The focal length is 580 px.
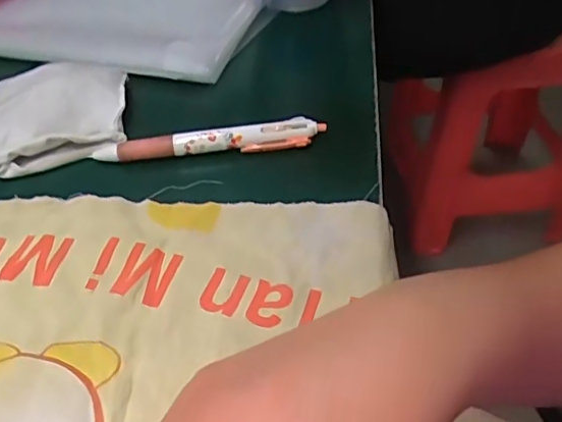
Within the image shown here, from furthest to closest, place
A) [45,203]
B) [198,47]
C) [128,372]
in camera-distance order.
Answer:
[198,47]
[45,203]
[128,372]

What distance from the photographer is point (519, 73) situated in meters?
1.001

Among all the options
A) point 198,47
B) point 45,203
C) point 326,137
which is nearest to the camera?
point 45,203

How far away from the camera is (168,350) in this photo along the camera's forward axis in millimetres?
261

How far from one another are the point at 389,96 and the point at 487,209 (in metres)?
0.387

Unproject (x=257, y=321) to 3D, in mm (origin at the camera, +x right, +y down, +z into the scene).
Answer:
(-11, 52, 269)

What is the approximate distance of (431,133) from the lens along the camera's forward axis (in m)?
1.098

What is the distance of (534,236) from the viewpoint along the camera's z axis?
1334 millimetres

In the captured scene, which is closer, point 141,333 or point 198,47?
point 141,333

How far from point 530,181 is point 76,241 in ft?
3.512

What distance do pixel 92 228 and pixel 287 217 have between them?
10.8 centimetres

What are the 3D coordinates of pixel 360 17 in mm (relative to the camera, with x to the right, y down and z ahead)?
(71, -173, 522)

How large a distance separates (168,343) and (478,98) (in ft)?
2.935

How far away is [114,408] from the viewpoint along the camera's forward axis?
238 millimetres

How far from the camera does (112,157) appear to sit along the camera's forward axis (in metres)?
0.353

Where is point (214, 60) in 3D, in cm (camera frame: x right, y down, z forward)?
(-4.8, -10.8, 41.4)

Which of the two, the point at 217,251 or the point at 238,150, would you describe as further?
the point at 238,150

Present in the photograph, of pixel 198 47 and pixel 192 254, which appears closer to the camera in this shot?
pixel 192 254

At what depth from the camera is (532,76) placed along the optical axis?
3.378 feet

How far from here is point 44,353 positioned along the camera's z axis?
0.258 meters

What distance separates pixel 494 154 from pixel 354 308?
4.604 ft

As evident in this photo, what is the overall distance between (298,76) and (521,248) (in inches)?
40.01

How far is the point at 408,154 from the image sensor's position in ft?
3.643
